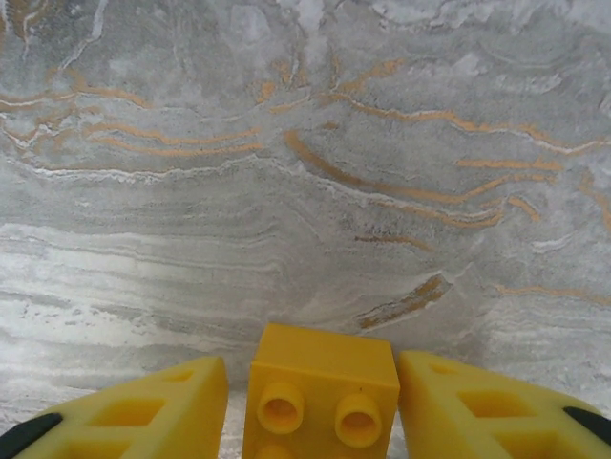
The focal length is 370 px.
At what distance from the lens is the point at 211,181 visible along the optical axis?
0.295 ft

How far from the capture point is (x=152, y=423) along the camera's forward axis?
6.1 cm

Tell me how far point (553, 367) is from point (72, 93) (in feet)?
0.445

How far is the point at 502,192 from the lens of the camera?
0.085 meters

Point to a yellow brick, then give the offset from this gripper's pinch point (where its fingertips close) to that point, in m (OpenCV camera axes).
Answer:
(322,387), offset (0.002, -0.002, -0.015)

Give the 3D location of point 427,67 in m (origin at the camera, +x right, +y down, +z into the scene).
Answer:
(0.026, -0.035, 0.081)

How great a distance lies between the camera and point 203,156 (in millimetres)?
89

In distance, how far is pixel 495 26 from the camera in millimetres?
78

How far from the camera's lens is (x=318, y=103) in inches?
3.31

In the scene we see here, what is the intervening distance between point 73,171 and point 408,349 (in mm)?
96

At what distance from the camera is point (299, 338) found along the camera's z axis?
0.090m

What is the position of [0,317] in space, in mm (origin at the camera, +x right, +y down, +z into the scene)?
(-86, 25, 103)

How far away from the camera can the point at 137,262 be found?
0.096 meters

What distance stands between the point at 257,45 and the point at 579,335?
103 mm
